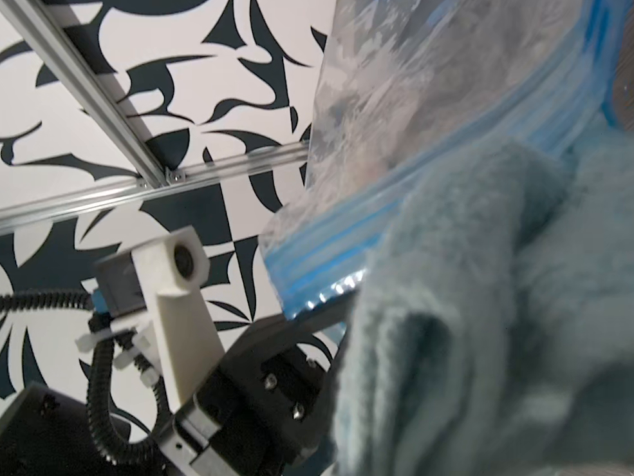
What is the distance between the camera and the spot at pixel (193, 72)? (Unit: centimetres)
Depth: 69.3 centimetres.
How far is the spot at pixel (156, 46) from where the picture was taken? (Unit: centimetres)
It's 62.9 centimetres away.
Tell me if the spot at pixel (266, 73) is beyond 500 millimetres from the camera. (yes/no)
Yes.
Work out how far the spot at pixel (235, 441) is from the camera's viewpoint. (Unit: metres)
Maybe 0.231 metres.
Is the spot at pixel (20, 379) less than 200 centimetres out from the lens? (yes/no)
Yes.
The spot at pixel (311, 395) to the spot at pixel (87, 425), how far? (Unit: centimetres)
It's about 12.2 centimetres.
